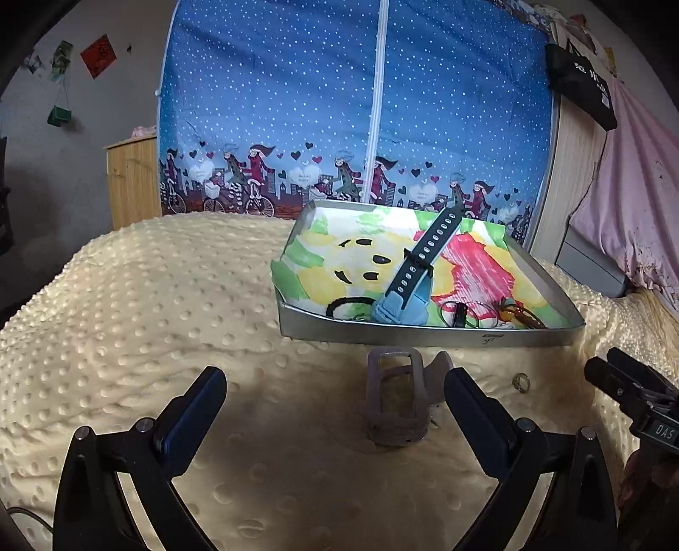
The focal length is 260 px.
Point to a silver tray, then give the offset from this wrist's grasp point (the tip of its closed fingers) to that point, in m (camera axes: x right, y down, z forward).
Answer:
(424, 334), offset (0.070, -0.004, 0.066)

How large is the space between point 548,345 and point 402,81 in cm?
82.2

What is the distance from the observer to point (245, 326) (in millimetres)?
204

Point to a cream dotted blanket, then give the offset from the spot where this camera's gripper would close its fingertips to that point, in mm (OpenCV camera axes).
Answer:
[169,304], offset (-150, -26, 72)

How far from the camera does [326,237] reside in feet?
1.15

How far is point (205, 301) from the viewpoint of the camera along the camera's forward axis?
215 mm

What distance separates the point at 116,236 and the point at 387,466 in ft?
1.48

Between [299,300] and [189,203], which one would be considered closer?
[299,300]

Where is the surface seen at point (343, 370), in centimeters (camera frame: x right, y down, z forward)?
(0.6, 5.4, 18.4)

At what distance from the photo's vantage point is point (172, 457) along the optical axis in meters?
0.06

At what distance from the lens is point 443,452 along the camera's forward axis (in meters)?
0.13

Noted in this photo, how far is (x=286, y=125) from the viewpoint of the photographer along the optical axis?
0.68 metres

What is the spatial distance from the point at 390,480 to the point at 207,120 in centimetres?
98.1

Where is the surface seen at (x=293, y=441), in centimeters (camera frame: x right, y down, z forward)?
(-2.3, 8.1, 12.7)

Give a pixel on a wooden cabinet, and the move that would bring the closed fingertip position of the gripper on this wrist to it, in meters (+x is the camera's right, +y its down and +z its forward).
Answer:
(131, 182), offset (-0.985, -0.582, 0.756)

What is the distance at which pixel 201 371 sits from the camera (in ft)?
0.51

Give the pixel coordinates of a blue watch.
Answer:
(413, 275)

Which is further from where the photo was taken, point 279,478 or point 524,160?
point 524,160

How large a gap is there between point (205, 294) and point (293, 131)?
68.7 cm

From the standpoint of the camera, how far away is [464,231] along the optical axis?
1.287ft

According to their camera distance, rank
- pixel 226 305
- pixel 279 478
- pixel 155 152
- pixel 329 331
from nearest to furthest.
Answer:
pixel 279 478 → pixel 329 331 → pixel 226 305 → pixel 155 152
